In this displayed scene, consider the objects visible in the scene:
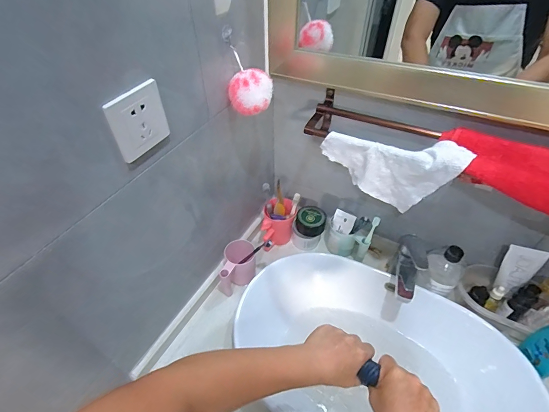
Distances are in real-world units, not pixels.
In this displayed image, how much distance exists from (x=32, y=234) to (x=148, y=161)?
18.3 cm

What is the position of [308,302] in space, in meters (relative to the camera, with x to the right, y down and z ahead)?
(0.081, 0.238, 0.785)

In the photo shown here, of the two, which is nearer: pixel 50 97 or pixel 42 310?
pixel 50 97

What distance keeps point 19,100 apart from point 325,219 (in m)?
0.69

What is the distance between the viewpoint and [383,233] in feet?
2.74

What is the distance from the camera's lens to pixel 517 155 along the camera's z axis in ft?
1.73

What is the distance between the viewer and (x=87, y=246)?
41.7cm

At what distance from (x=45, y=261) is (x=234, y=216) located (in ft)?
1.53

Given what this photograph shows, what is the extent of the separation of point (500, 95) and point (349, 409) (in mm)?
1008

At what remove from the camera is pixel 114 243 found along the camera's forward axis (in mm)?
463

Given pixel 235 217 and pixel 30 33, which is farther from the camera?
pixel 235 217

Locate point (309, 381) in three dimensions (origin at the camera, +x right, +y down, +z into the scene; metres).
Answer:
(0.046, 0.238, 0.433)

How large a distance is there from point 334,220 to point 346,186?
94 millimetres

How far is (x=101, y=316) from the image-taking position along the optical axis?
483 mm

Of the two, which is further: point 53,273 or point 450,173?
point 450,173

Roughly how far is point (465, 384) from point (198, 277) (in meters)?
0.59

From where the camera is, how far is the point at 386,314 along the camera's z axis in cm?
78.3

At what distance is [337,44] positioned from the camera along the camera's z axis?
1.04 m

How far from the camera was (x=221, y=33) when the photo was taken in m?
0.51

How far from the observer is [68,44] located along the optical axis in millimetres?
306

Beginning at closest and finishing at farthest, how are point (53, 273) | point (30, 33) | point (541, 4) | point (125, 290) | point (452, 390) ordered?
1. point (30, 33)
2. point (53, 273)
3. point (125, 290)
4. point (452, 390)
5. point (541, 4)

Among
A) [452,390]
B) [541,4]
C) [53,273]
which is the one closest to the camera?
[53,273]

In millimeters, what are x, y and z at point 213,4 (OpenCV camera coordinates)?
(-95, -309, 476)
